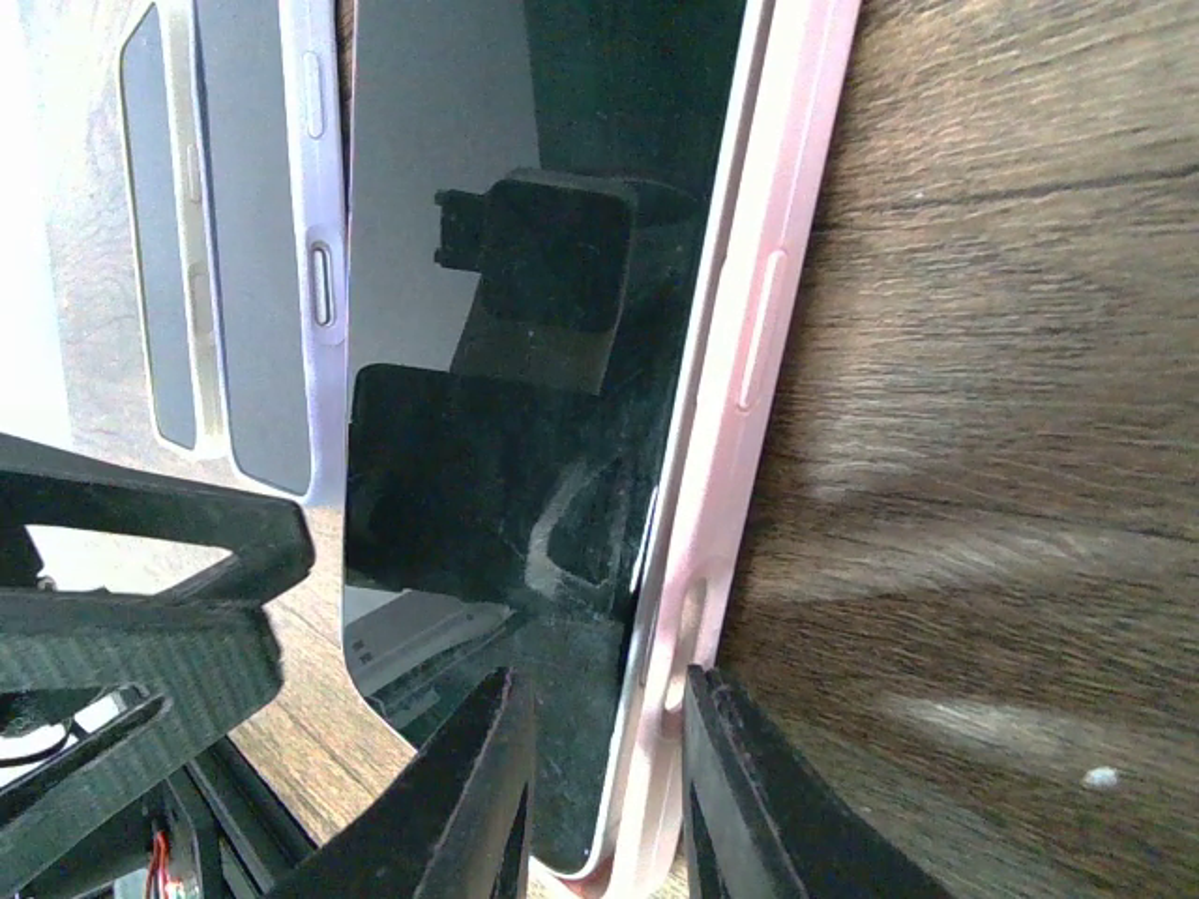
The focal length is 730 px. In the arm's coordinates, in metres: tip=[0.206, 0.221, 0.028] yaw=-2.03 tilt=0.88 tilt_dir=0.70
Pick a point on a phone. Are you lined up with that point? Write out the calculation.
Phone: at (585, 178)
Going straight down, the gripper lands at: (618, 708)
Offset right in the image ~ -0.005 m
Offset up in the image ~ 0.068 m
Image right, in the arm's axes = (cos(yaw), sin(yaw)) = (cos(-2.03), sin(-2.03)) = (-0.443, -0.896)
Image up, in the arm's axes = (-sin(yaw), cos(yaw)) = (0.896, -0.443)
Move = offset right * image right + offset up * image up = -0.005 * (-0.443, -0.896) + 0.068 * (0.896, -0.443) = (0.063, -0.026) m
Target = tip + move = (0.206, 0.221) + (0.063, -0.026) = (0.269, 0.195) m
Distance to move = sqrt(0.063**2 + (-0.026)**2) = 0.068 m
Lined up (within 0.02 m)? 0.068 >= 0.02, so no
